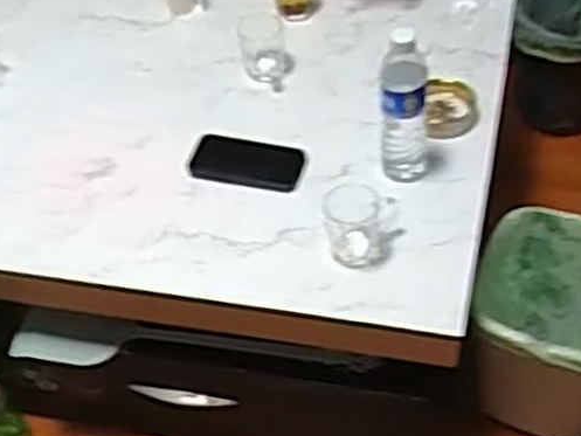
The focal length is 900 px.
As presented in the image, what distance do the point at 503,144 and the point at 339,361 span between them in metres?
0.792

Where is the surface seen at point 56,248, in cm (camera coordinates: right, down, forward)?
(-30.6, 4.1, 119.6)

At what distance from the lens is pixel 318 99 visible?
1366mm

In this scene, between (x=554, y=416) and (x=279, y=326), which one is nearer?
(x=279, y=326)

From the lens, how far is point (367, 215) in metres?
1.133

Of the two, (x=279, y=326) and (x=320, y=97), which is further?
(x=320, y=97)

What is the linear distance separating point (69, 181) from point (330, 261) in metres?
0.389

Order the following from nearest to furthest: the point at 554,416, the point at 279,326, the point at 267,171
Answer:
the point at 279,326, the point at 267,171, the point at 554,416

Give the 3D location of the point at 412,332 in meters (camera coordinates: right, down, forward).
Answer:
(0.148, 0.140, 1.082)

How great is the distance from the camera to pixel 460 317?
1.072m

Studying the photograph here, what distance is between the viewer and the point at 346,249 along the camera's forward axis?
116.0 cm

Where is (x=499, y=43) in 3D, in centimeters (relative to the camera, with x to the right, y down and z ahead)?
(32.9, -27.2, 142.5)

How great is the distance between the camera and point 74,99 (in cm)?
140.8

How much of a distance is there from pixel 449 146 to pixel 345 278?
270 mm

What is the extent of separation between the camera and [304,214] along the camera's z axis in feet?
3.945

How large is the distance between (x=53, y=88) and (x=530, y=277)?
0.803 m

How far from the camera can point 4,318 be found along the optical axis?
51.31 inches

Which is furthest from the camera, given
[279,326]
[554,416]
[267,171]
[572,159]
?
[572,159]

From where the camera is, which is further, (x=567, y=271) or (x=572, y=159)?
(x=572, y=159)

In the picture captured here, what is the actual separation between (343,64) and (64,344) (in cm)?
58.9

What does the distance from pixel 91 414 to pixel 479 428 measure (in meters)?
0.622

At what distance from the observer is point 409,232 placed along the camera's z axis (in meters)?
1.182

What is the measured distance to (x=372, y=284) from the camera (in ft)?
3.687
